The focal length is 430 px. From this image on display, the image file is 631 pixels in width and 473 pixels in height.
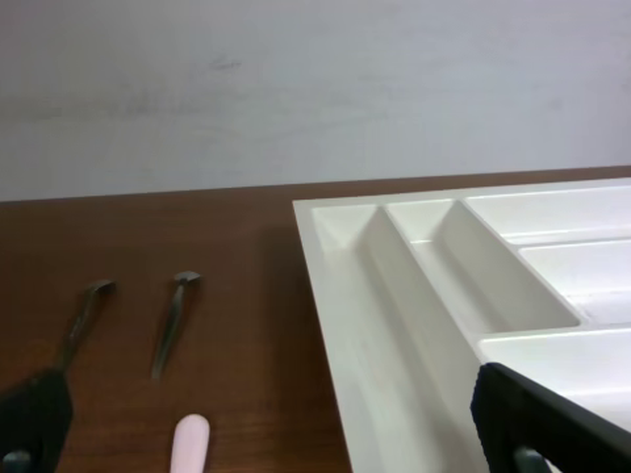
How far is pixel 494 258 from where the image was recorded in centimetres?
40.0

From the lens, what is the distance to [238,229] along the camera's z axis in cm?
51.8

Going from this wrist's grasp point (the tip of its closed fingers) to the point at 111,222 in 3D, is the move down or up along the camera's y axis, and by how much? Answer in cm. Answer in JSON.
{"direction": "up", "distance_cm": 5.2}

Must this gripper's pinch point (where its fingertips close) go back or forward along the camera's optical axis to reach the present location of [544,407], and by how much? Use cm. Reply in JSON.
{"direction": "back", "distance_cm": 1.9}

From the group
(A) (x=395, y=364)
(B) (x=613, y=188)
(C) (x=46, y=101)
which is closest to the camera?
(A) (x=395, y=364)

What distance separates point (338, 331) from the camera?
0.29 meters

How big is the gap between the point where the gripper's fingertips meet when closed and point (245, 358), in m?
0.26

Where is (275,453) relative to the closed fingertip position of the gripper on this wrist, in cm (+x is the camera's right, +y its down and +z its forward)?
(-1.6, 10.4, 17.3)

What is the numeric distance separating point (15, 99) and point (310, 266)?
46.9 cm

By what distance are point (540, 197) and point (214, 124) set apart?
1.325ft

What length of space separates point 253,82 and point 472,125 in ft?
1.02

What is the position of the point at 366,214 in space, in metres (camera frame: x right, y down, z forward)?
(0.052, -0.023, 0.455)

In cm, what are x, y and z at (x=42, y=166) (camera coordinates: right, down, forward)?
(-38.4, -9.9, 56.5)

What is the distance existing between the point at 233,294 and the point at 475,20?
1.490ft

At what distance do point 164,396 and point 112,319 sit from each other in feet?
0.36

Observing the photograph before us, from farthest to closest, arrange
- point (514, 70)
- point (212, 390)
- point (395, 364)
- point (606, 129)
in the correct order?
point (606, 129), point (514, 70), point (395, 364), point (212, 390)

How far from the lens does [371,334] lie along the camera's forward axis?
1.219 ft

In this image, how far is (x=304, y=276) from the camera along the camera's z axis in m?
0.44

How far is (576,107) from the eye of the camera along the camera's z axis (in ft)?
2.06

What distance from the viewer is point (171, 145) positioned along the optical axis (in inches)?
22.74

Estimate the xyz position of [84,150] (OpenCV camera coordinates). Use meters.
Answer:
(-0.320, -0.120, 0.564)

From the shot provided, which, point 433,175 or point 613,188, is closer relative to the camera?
point 613,188

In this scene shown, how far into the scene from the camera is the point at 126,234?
1.664 ft

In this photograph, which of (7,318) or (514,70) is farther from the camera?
(514,70)

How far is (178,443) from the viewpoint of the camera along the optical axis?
0.843 feet

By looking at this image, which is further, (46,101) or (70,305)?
(46,101)

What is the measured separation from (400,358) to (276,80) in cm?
38.4
